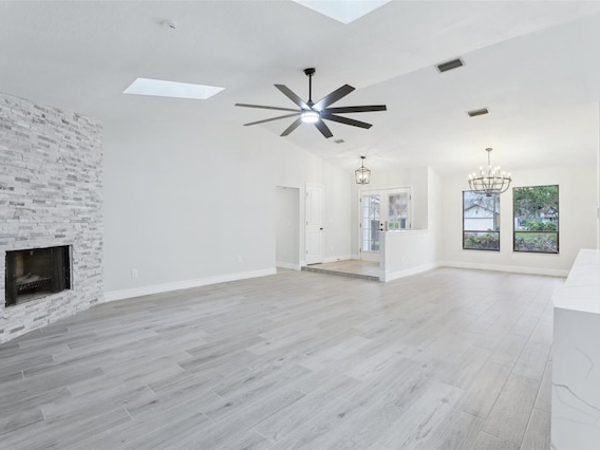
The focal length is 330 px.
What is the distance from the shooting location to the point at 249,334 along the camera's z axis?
3692mm

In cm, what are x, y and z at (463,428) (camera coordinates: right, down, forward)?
(101, 126, 202)

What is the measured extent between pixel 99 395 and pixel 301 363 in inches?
61.6

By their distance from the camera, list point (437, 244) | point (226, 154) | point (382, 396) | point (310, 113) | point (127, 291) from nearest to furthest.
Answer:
point (382, 396)
point (310, 113)
point (127, 291)
point (226, 154)
point (437, 244)

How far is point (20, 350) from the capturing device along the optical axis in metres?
3.37

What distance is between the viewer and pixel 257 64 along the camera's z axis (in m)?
3.59

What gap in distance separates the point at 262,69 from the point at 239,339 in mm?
3000

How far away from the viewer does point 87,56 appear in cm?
314

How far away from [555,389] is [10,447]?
278cm

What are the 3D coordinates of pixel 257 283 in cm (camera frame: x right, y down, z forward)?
(-84, 116, 651)

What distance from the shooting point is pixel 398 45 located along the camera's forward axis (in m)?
3.20

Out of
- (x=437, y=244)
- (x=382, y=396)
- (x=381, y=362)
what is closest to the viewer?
(x=382, y=396)

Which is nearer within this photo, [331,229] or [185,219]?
[185,219]

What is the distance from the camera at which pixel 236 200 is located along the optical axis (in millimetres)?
6896

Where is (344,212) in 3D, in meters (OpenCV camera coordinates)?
(1.34, -0.36, 9.76)

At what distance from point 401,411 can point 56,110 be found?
5.17m

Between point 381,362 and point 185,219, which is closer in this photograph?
point 381,362

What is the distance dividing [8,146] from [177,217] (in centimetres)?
259

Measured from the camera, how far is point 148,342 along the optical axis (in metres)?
3.49

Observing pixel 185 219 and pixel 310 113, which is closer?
pixel 310 113

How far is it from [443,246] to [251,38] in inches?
307

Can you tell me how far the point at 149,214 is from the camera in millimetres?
5642

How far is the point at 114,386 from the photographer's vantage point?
2.60 meters
